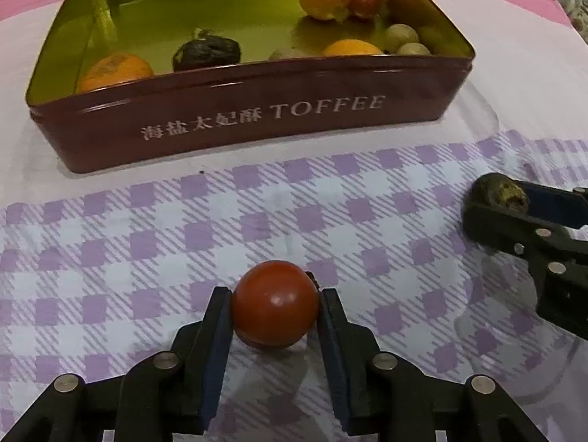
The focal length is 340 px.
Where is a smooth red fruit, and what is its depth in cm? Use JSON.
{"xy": [275, 310], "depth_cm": 10.6}
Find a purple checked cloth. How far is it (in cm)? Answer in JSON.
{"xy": [109, 234], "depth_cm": 14.1}
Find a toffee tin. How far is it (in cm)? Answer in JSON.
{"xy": [250, 120], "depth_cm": 15.4}
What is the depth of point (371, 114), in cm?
16.9
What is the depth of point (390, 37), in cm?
19.5
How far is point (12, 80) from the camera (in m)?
0.185
